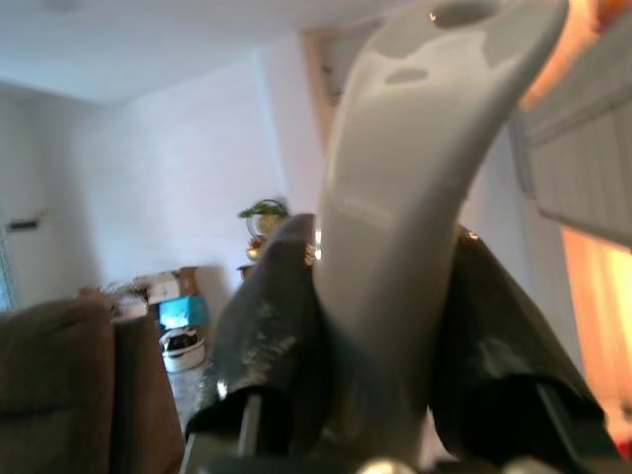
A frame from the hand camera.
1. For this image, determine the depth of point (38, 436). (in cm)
85.0 cm
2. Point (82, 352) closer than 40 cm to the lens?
nope
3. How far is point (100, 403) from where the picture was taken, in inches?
34.7 in
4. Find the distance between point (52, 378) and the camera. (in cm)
86.0 cm
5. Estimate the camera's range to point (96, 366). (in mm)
893 mm
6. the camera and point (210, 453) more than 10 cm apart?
nope
